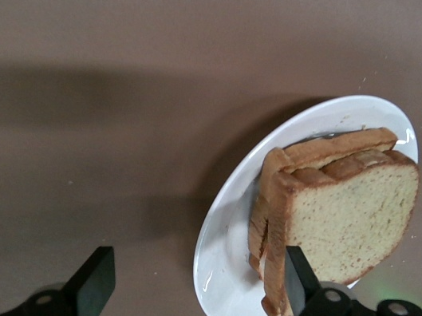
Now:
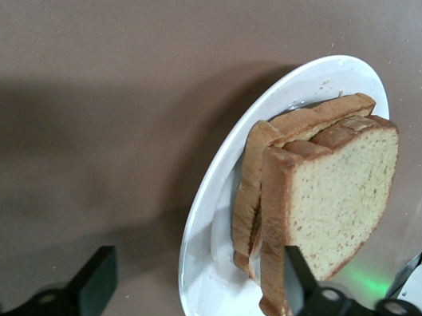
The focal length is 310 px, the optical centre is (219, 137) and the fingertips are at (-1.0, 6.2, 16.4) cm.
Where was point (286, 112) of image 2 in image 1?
[306, 140]
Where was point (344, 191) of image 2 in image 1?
[350, 217]
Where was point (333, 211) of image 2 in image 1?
[337, 233]
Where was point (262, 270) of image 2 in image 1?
[266, 273]
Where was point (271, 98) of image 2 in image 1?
[288, 129]
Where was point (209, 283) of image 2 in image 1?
[223, 272]
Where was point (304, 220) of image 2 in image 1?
[304, 237]
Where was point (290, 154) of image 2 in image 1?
[294, 181]
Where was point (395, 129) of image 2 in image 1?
[413, 166]
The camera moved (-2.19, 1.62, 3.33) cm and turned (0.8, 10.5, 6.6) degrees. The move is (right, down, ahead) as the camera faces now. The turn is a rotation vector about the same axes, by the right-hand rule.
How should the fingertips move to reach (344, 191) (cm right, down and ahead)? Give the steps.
Same point in image 1: (350, 217)
Lens distortion: small
Without the rotation = (350, 217) rotated by (-0.8, -10.5, -6.6) degrees = (296, 205)
Shift in x = 296 - 344 = -48 px
Pixels from centre = 296 - 219 = 77 px
Depth = (focal length × move right - pixels from centre × move ahead) / shift = (310 × (-2.19) - 77 × 3.33) / (-48) = (-678.9 - 256.41) / (-48) = -935.31 / (-48) = 19.5 cm
Right of the camera = (x - centre x) × depth / focal length = (344 - 219) × 19.5 / 310 = 7.9 cm
Down from the camera = (y - centre y) × depth / focal length = (191 - 137) × 19.5 / 310 = 3.4 cm
Offset = (right, down, depth) - fingertips = (7.9, 3.4, 19.5) - (-1.0, 6.2, 16.4) = (8.9, -2.8, 3.1) cm
Would the fingertips close on that exact spot? no
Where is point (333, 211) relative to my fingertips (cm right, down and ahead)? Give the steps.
Same point in image 1: (337, 233)
Lens distortion: small
Without the rotation = (337, 233) rotated by (-0.8, -10.5, -6.6) degrees = (286, 222)
Shift in x = 286 - 333 = -47 px
Pixels from centre = 286 - 219 = 67 px
Depth = (focal length × move right - pixels from centre × move ahead) / shift = (310 × (-2.19) - 67 × 3.33) / (-47) = (-678.9 - 223.11) / (-47) = -902.01 / (-47) = 19.2 cm
Right of the camera = (x - centre x) × depth / focal length = (333 - 219) × 19.2 / 310 = 7.1 cm
Down from the camera = (y - centre y) × depth / focal length = (211 - 137) × 19.2 / 310 = 4.6 cm
Offset = (right, down, depth) - fingertips = (7.1, 4.6, 19.2) - (-1.0, 6.2, 16.4) = (8.1, -1.6, 2.8) cm
Would the fingertips close on that exact spot? no
